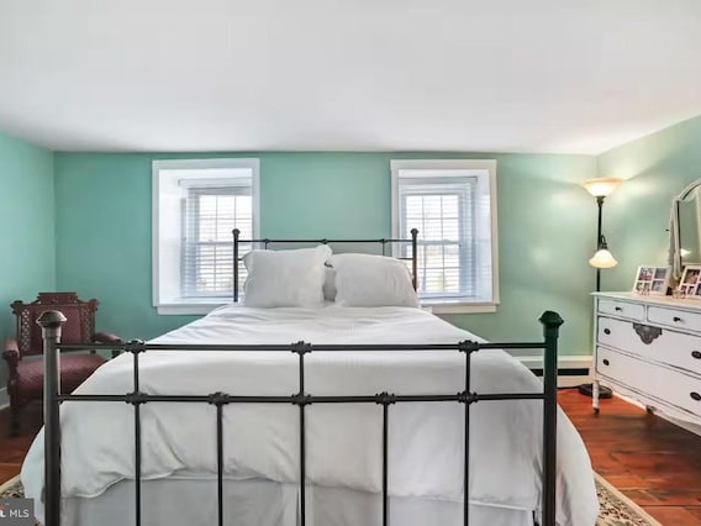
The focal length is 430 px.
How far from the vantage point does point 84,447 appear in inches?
55.8

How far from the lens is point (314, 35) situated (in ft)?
6.14

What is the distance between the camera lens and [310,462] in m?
1.43

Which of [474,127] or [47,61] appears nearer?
[47,61]

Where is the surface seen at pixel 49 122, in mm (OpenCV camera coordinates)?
(-2089, -974, 2984)

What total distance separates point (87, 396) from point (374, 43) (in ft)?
5.90

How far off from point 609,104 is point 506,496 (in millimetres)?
2448

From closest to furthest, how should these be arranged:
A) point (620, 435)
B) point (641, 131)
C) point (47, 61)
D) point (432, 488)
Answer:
point (432, 488), point (47, 61), point (620, 435), point (641, 131)

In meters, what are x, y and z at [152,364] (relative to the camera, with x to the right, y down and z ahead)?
(-0.69, 0.36, 1.51)

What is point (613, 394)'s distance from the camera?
3.61 meters

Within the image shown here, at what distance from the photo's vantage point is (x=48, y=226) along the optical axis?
3.73 m

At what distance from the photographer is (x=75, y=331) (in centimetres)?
324

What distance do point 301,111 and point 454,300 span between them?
216 centimetres

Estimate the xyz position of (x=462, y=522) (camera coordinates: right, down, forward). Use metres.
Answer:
(0.37, 0.86, 1.44)

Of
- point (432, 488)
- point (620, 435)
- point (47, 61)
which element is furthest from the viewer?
point (620, 435)

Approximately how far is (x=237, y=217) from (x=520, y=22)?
2.86m

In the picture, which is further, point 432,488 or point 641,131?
point 641,131

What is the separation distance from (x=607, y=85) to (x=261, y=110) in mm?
2031

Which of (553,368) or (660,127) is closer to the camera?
(553,368)

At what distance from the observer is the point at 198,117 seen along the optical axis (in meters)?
2.89

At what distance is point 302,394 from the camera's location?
139cm

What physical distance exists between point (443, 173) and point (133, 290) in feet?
9.75

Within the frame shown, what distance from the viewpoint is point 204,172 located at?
12.7ft
